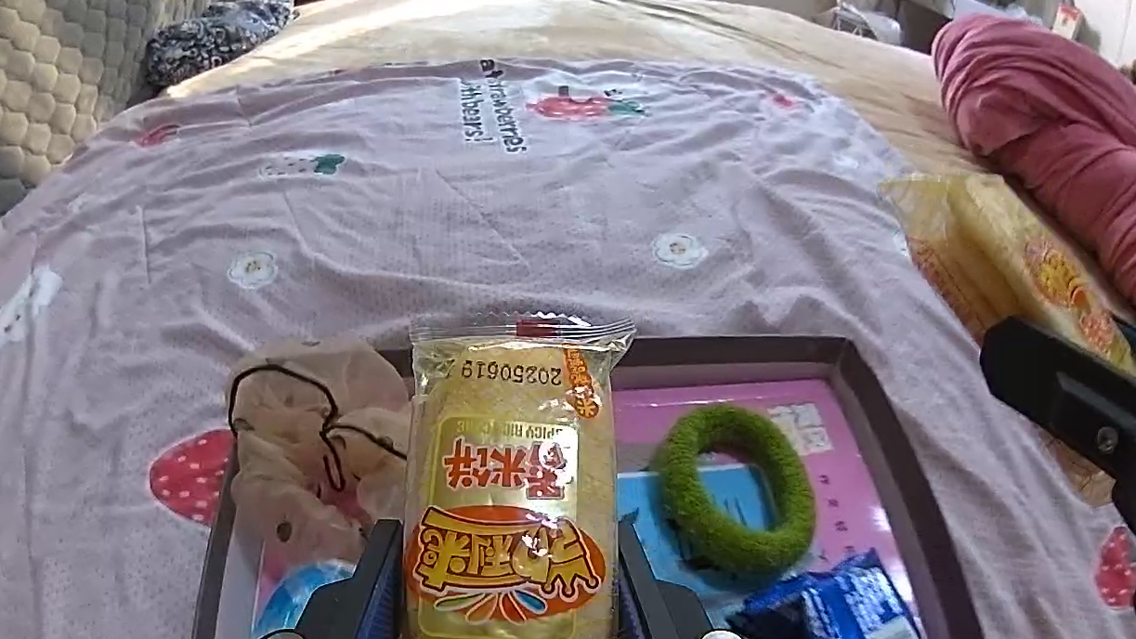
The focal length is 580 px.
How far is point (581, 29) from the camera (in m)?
0.802
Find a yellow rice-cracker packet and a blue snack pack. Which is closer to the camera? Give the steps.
Yellow rice-cracker packet: at (510, 515), depth ≈ 9.9 cm
Blue snack pack: at (845, 620), depth ≈ 17.6 cm
Compare the depths: 9.9 < 17.6
Closer to the camera: yellow rice-cracker packet
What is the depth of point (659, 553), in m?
0.225
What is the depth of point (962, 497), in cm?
23.0
